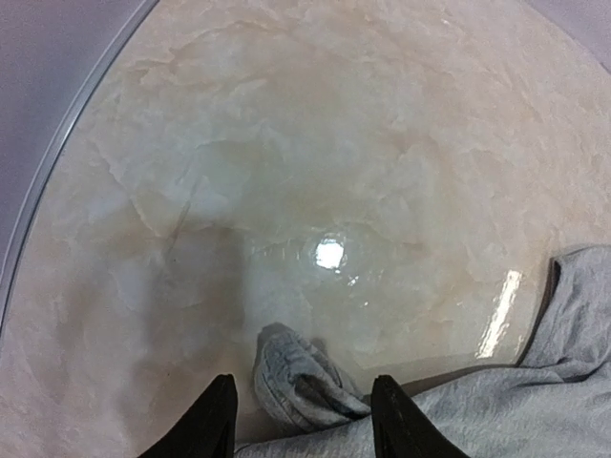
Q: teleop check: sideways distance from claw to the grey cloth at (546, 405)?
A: The off-center distance of the grey cloth at (546, 405) from the gripper centerline is 0.134 meters right.
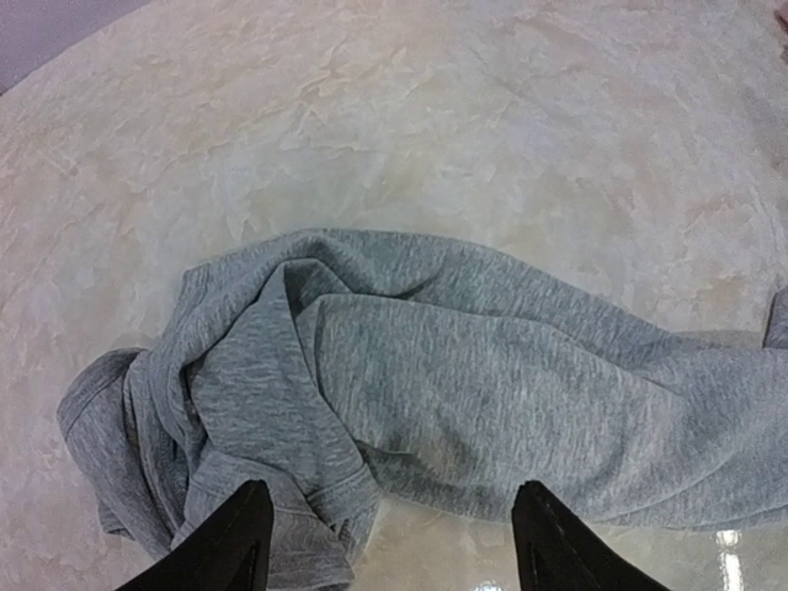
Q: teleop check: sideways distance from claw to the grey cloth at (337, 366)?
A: The off-center distance of the grey cloth at (337, 366) from the gripper centerline is 0.022 meters left.
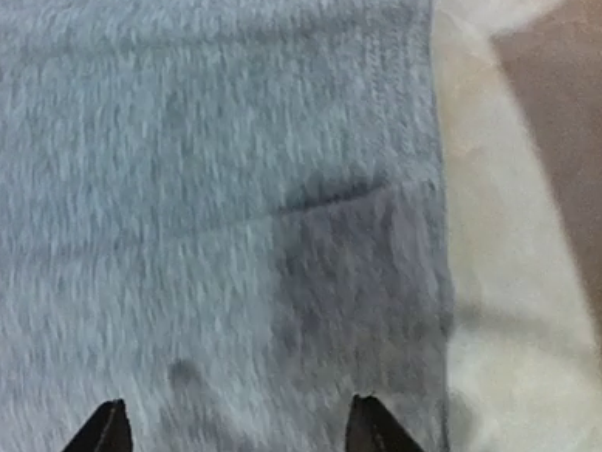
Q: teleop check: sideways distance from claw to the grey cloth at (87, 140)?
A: The off-center distance of the grey cloth at (87, 140) from the gripper centerline is 0.044 meters left.
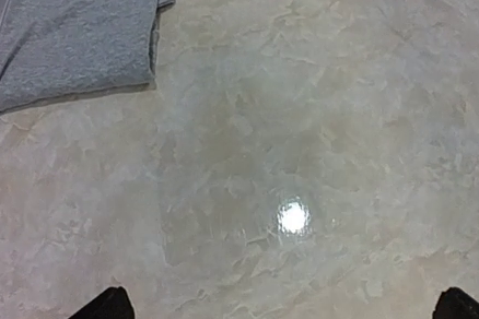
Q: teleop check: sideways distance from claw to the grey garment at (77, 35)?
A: The off-center distance of the grey garment at (77, 35) from the gripper centerline is 0.225 meters left.
